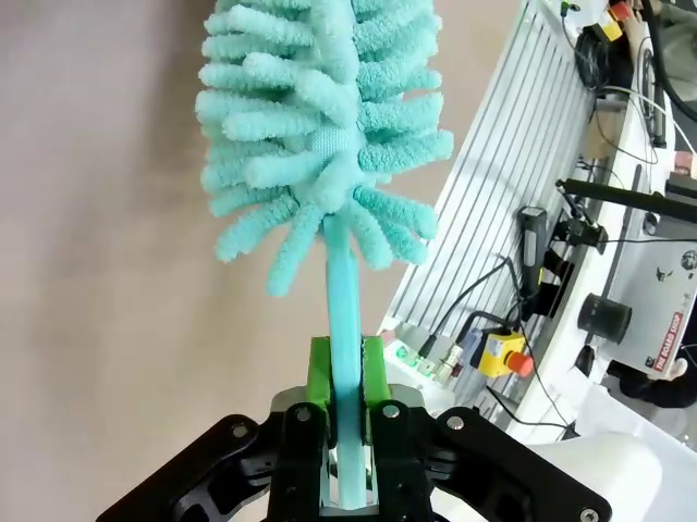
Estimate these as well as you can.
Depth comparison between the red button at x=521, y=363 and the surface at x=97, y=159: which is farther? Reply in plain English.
That's the red button at x=521, y=363.
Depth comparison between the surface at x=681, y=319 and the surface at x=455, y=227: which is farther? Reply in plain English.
That's the surface at x=681, y=319.
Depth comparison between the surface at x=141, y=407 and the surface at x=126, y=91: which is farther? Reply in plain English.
That's the surface at x=141, y=407.
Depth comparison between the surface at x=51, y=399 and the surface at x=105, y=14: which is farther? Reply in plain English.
That's the surface at x=51, y=399.
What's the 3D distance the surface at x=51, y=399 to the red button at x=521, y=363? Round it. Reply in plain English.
Around 26 inches.
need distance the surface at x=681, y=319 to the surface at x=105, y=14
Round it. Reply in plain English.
It's about 42 inches.
